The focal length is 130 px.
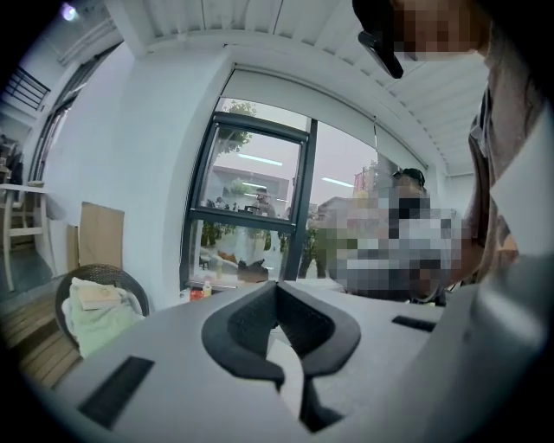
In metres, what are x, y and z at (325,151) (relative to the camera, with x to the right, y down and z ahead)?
(0.499, -0.670, 1.183)

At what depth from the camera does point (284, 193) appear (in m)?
1.104

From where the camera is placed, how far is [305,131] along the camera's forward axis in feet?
3.552

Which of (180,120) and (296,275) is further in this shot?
(296,275)

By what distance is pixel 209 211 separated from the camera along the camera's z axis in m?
0.942

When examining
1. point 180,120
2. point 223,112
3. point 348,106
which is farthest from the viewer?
point 348,106

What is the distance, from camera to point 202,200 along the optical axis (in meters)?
0.965

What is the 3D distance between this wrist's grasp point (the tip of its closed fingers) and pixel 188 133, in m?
0.988

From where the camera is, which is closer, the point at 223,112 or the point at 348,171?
the point at 223,112

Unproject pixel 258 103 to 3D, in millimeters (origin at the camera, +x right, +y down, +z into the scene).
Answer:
(-167, -1080, 985)

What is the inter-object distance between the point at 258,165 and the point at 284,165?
0.743 feet

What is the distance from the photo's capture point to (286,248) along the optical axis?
1.183 metres

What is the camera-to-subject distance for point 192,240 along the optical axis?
101.6 centimetres

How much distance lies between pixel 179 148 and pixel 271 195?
2.446 feet

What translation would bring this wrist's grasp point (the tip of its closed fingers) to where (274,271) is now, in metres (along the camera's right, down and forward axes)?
(-0.021, 0.447, 1.069)

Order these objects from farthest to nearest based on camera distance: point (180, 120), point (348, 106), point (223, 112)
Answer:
point (348, 106)
point (223, 112)
point (180, 120)

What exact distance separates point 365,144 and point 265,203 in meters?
1.341

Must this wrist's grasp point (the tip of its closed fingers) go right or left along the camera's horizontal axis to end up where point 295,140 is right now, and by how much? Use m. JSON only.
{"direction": "right", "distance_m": 0.170}

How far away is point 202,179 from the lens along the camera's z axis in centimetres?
94.5

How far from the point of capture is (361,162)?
1297 millimetres

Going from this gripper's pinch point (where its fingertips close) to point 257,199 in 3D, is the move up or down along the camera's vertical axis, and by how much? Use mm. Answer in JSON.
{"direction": "up", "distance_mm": 210}

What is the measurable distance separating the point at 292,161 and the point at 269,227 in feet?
2.045

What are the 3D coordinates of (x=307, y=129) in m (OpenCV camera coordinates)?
(0.302, -0.855, 1.092)

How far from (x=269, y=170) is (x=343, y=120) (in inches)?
38.35

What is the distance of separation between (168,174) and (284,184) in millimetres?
854

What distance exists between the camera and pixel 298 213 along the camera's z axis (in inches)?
42.46
